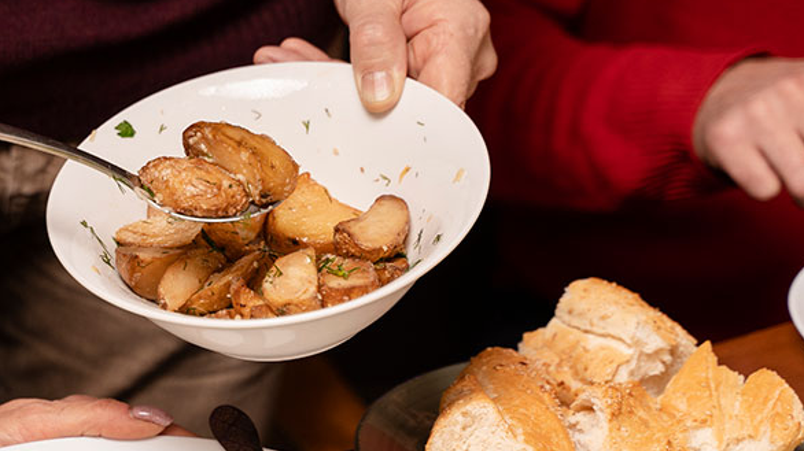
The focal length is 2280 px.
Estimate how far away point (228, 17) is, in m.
1.517
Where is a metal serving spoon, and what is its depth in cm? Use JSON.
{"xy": [44, 145], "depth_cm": 111.8}
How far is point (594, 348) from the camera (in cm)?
118.3
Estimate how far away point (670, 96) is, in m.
1.519
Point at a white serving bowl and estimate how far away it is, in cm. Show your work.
Location: (320, 148)
Opposite edges: (47, 221), (485, 158)
Size in pixels = √((485 - 47)² + (221 - 158)²) = 443 px
Real size ≈ 22.8 cm
Distance = focal length × real size / size in pixels = 2280 × 22.8 / 443 = 117.3 cm
